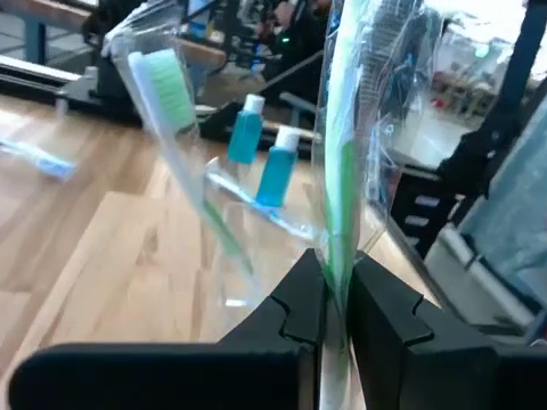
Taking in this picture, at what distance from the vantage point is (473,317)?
187.4cm

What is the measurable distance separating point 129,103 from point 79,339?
38.2 centimetres

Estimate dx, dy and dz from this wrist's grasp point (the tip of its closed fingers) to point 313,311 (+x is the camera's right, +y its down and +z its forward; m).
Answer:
(-0.010, 0.000, -0.040)

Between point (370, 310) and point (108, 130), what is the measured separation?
0.497 m

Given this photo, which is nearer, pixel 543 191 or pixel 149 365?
pixel 149 365

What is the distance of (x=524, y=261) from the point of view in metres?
2.001

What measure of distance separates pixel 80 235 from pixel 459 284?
2.292 metres

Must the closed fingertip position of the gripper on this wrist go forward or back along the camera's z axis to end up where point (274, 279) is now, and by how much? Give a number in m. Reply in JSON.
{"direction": "forward", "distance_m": 0.205}

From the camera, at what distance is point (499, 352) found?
1.31 inches

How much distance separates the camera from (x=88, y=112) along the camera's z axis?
0.519 m

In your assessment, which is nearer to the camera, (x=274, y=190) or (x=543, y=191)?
(x=274, y=190)

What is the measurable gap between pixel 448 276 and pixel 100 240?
90.04 inches

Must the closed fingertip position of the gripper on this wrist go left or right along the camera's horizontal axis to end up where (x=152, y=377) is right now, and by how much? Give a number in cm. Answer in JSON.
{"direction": "left", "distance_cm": 2.9}

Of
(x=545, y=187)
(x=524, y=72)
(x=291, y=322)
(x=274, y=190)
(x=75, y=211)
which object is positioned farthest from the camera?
(x=545, y=187)

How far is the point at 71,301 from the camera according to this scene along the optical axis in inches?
9.44

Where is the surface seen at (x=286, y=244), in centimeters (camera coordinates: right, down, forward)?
(1.4, 3.9, 36.7)

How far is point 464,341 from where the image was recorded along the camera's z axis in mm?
56

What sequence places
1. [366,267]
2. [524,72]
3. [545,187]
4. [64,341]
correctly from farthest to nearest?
[545,187], [524,72], [64,341], [366,267]

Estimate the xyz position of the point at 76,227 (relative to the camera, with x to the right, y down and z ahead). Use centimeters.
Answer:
(-15.7, 1.8, 30.7)

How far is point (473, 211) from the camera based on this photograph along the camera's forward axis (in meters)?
2.460

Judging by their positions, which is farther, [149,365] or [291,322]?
[291,322]

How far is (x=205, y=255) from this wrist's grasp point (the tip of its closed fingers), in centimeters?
22.4

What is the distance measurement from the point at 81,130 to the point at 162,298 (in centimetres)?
31.0

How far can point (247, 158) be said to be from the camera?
20.57 inches

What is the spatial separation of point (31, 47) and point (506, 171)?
2.557 m

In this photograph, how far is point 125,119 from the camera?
522mm

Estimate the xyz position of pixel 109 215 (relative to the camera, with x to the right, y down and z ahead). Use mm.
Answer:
(-142, 10, 332)
